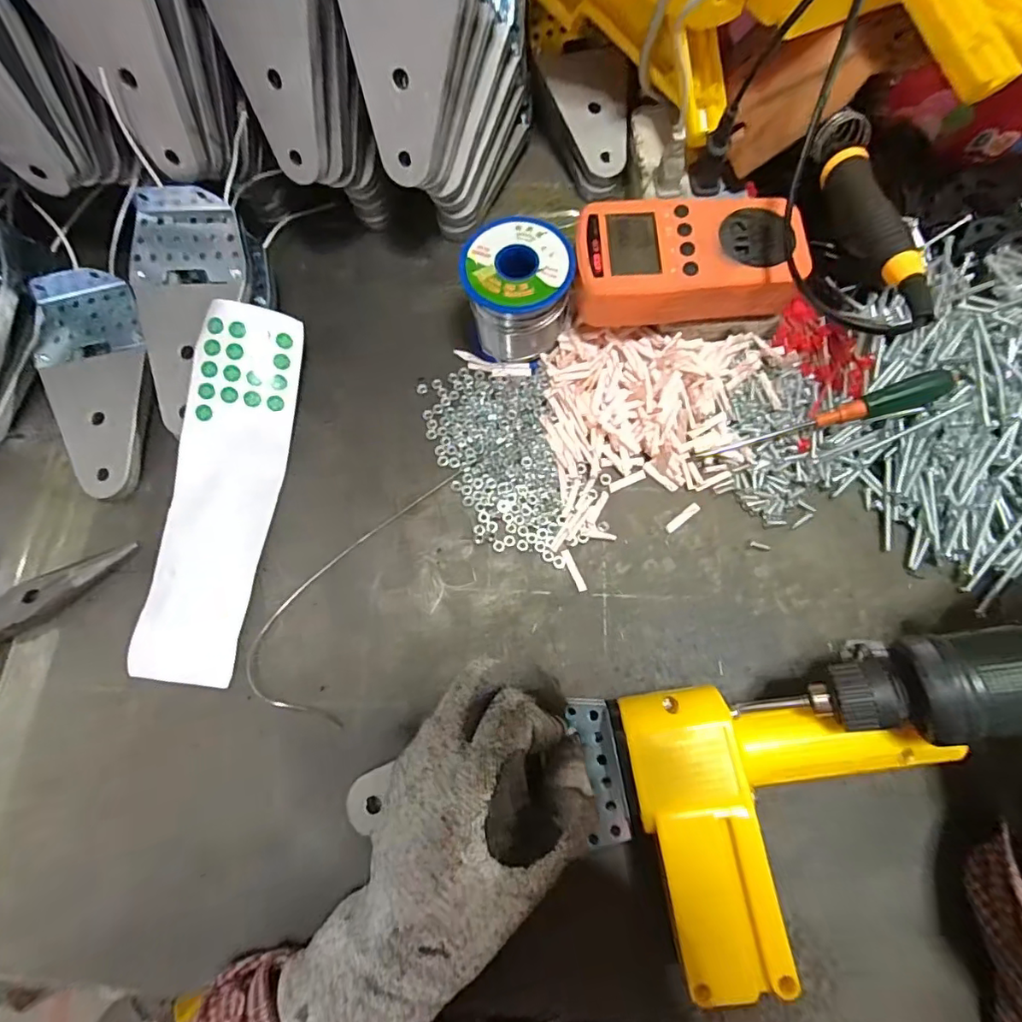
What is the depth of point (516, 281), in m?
0.301
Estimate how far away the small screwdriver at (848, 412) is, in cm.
31.5
